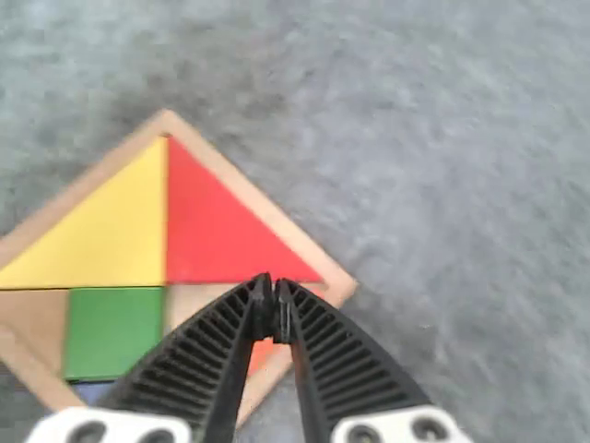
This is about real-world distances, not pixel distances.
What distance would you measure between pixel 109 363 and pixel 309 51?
181 millimetres

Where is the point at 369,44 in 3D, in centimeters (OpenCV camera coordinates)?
(3.7, -10.1, 23.7)

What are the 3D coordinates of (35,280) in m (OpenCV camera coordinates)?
(-0.109, 0.024, 0.168)

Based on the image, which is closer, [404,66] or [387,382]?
[387,382]

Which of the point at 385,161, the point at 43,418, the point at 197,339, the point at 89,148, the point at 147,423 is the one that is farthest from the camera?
the point at 385,161

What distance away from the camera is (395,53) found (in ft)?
0.784

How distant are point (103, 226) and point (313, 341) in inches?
4.72

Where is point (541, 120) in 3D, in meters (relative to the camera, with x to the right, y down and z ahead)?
(0.139, -0.059, 0.245)

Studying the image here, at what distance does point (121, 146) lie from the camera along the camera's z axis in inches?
7.64

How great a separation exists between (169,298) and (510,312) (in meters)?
0.164

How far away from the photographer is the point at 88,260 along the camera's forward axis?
0.174 meters

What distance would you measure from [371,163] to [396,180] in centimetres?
1.6

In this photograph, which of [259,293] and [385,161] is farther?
[385,161]

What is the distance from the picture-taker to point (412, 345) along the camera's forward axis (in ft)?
0.638

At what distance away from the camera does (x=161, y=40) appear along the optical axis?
0.217m

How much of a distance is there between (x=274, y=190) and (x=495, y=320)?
0.414 ft

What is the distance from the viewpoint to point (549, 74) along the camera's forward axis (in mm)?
255

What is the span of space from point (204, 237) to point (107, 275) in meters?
0.042

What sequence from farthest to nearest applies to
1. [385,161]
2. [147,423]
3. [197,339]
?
[385,161] > [197,339] > [147,423]

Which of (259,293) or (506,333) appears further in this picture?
(506,333)

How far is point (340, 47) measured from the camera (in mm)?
233

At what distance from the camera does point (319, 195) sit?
0.681ft

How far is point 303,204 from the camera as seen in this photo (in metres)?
0.205
